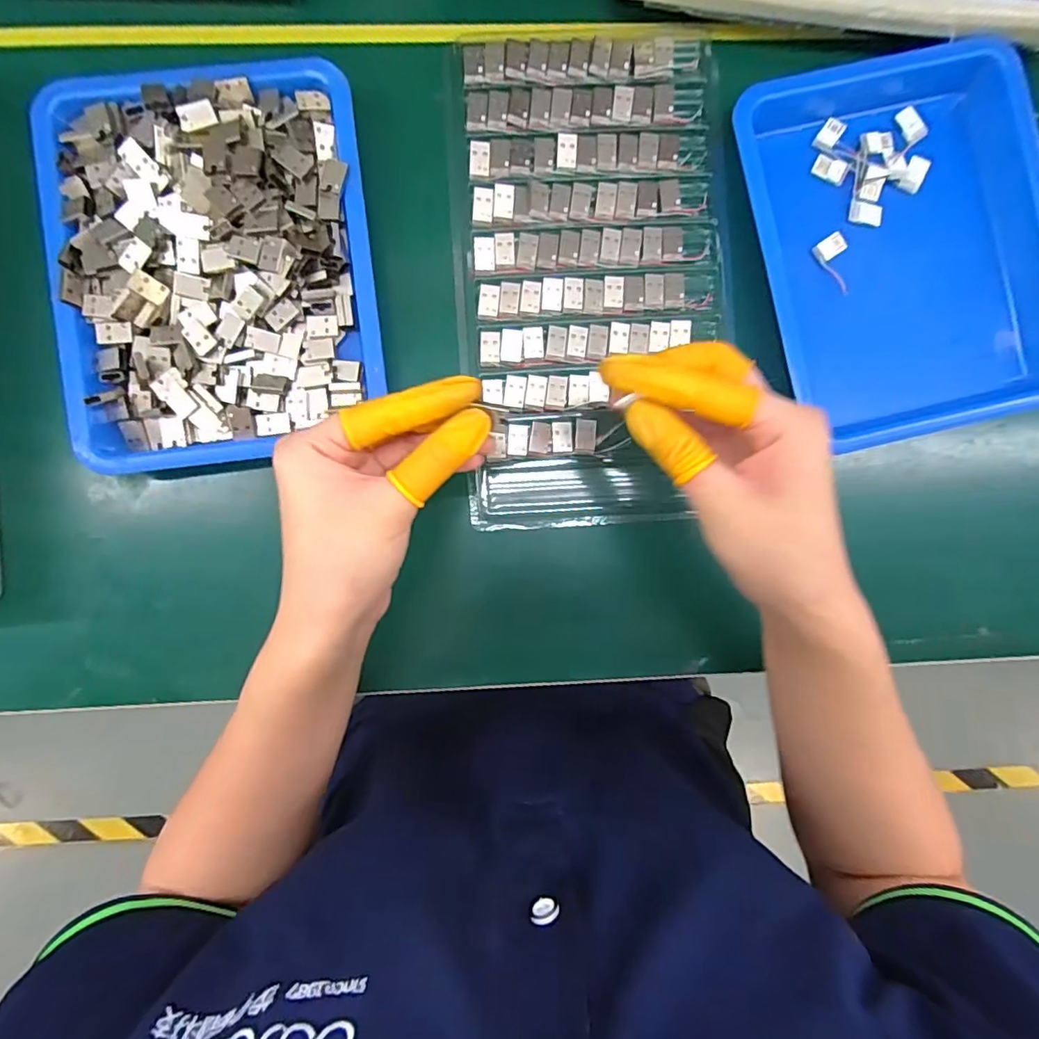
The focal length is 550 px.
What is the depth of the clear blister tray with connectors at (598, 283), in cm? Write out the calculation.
Edge pixels: (580, 39), (598, 527)
Physical span ≈ 29.1 cm
Span in the image = √((598 - 580)² + (527 - 39)²) = 488 px
Distance from the camera = focal length × physical span / span in the image = 550 × 29.1 / 488 = 32.8 cm
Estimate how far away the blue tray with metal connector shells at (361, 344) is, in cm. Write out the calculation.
Edge pixels: (180, 69), (227, 466)
Physical span ≈ 22.5 cm
Span in the image = √((227 - 180)² + (466 - 69)²) = 400 px
Distance from the camera = focal length × physical span / span in the image = 550 × 22.5 / 400 = 30.9 cm
